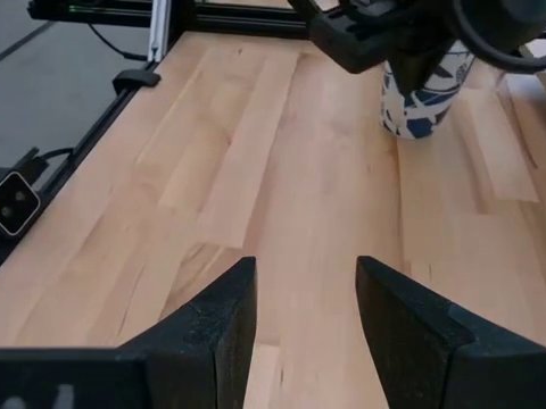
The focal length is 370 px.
- point (312, 148) depth (from camera): 41.2 cm.
- point (282, 126) depth (from camera): 43.7 cm.
- point (391, 294) depth (from camera): 7.9 cm.
- point (164, 233) depth (from camera): 33.1 cm.
- point (51, 108) depth (from camera): 186.5 cm.
- point (305, 275) depth (from camera): 30.3 cm.
- distance camera to point (115, 318): 27.6 cm.
- 3D dist point (305, 275) to point (115, 318): 15.0 cm.
